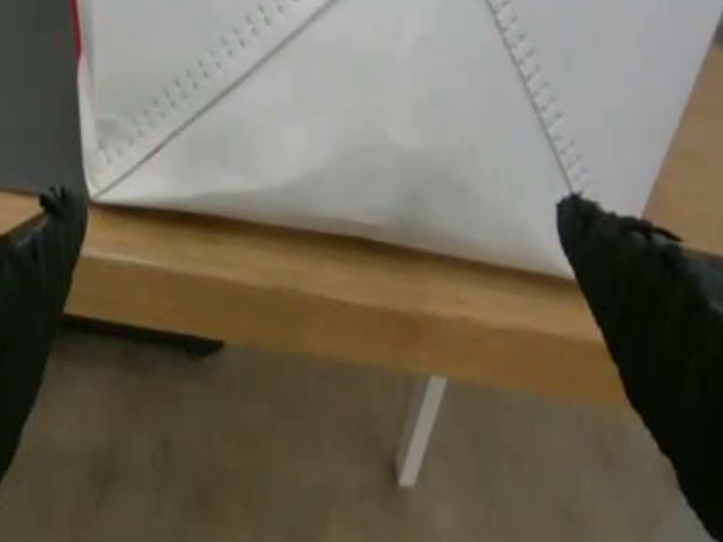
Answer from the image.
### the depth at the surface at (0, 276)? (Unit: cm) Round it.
9 centimeters

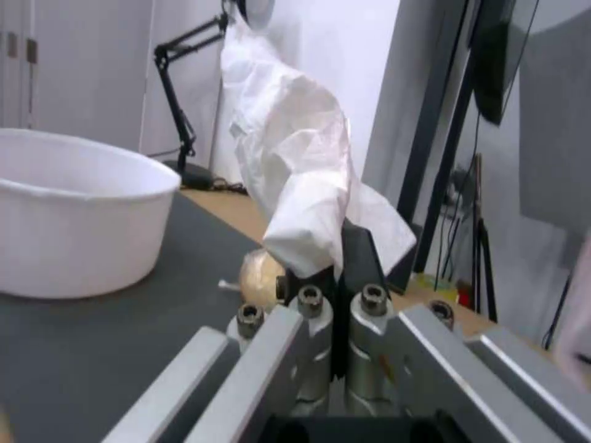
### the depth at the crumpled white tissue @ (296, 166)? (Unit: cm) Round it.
12 centimeters

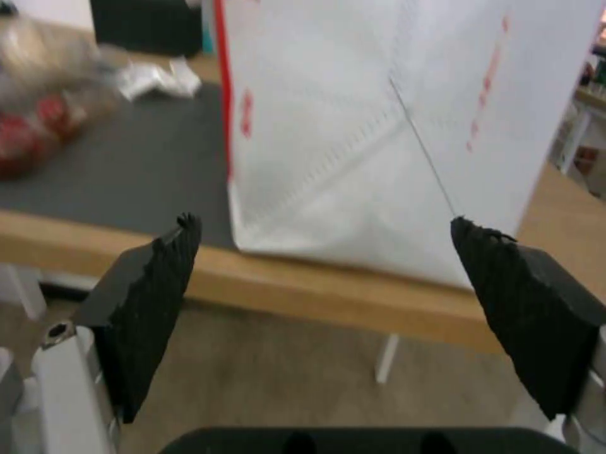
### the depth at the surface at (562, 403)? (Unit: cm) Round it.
8 centimeters

